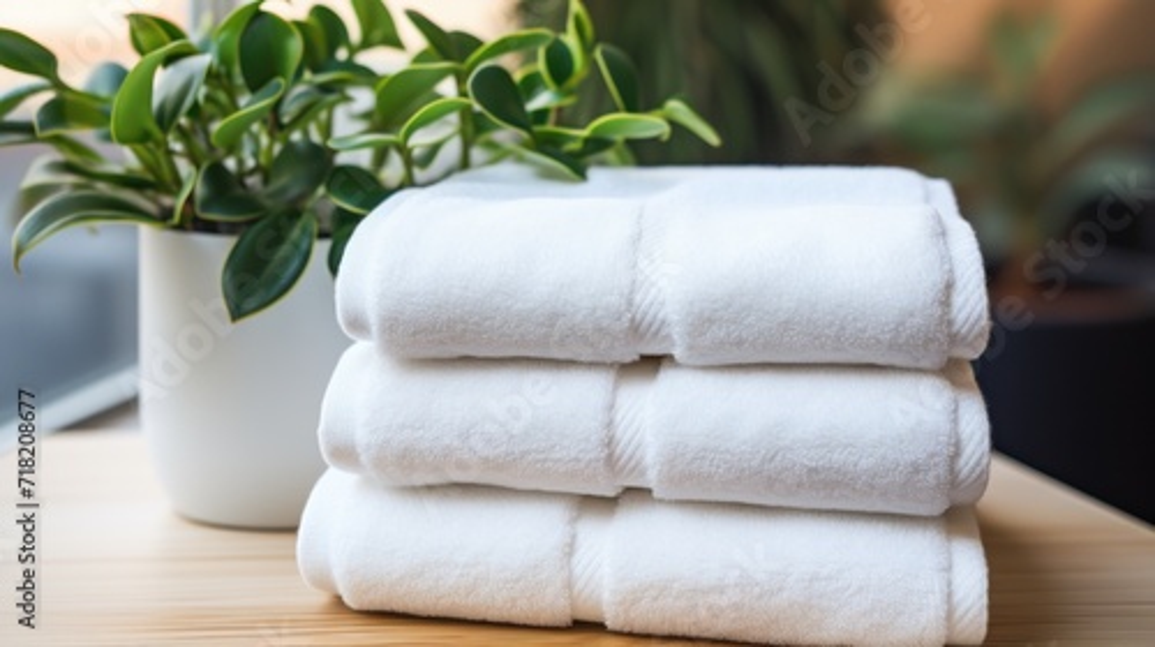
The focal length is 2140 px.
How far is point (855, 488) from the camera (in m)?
0.769
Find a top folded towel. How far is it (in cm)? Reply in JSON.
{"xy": [671, 269], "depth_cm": 77.3}
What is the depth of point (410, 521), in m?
0.810
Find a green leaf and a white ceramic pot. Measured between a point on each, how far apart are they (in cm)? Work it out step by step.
Green leaf: at (75, 216), depth ≈ 88.5 cm
White ceramic pot: at (232, 384), depth ≈ 91.9 cm
Offset in the image plane ≈ 9.2 cm
Depth offset = 91.9 − 88.5 = 3.4 cm
Distance = √(offset in the image plane² + depth offset²) = √(9.2² + 3.4²) = 9.8 cm
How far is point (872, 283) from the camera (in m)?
0.762
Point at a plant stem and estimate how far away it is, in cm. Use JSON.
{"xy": [465, 125], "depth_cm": 95.2}
